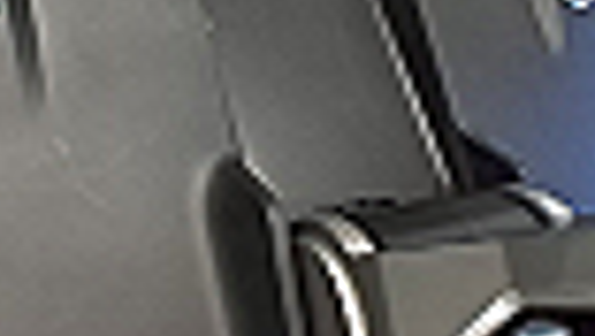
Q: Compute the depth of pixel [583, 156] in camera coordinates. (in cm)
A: 63.5 cm.
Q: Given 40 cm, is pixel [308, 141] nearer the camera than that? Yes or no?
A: No.
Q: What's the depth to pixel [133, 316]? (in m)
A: 0.425 m.
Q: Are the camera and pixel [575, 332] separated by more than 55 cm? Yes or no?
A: No.
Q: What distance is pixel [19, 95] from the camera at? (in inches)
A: 17.2 in.
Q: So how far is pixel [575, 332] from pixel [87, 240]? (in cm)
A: 28.0 cm.
